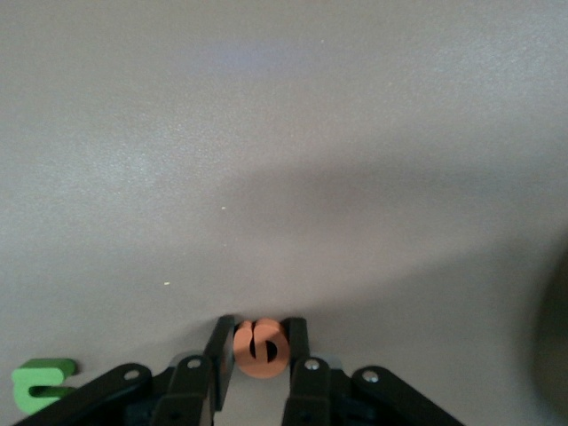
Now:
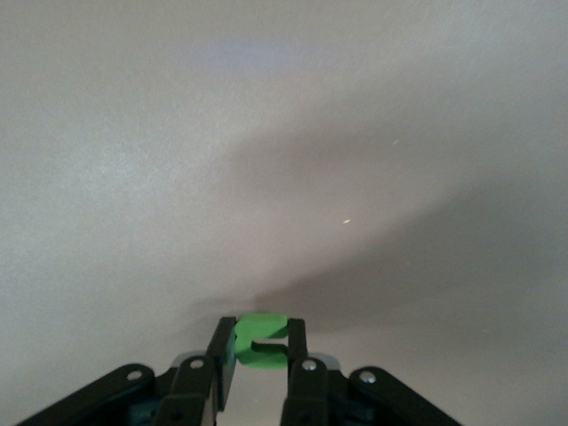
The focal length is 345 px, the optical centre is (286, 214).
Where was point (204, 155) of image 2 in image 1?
[22, 193]
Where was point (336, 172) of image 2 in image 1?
[159, 230]
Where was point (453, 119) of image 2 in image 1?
[287, 192]
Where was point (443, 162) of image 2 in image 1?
[273, 236]
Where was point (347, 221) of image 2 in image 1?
[167, 284]
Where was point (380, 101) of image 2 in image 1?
[210, 163]
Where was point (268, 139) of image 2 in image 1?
[91, 186]
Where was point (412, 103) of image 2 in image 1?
[244, 169]
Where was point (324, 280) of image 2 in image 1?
[138, 342]
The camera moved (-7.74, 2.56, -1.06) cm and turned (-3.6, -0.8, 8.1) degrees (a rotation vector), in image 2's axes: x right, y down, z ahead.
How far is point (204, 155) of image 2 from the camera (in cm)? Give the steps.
In image 1: (22, 193)
Lens distortion: small
Without the rotation = (22, 193) rotated by (3.6, 0.8, -8.1) degrees = (27, 208)
Parallax in x = 27 − 204 = -177 px
Pixels from centre = 27 − 286 = -259 px
Depth = (focal length × move right − pixels from centre × move ahead) / parallax = (345 × (-7.74) − (-259) × (-1.06)) / (-177) = (-2670.3 − 274.54) / (-177) = -2944.84 / (-177) = 16.6 cm
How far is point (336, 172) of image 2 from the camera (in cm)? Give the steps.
In image 1: (159, 230)
Lens distortion: small
Without the rotation = (159, 230) rotated by (3.6, 0.8, -8.1) degrees = (167, 226)
Parallax in x = 167 − 336 = -169 px
Pixels from centre = 167 − 286 = -119 px
Depth = (focal length × move right − pixels from centre × move ahead) / parallax = (345 × (-7.74) − (-119) × (-1.06)) / (-169) = (-2670.3 − 126.14) / (-169) = -2796.44 / (-169) = 16.5 cm
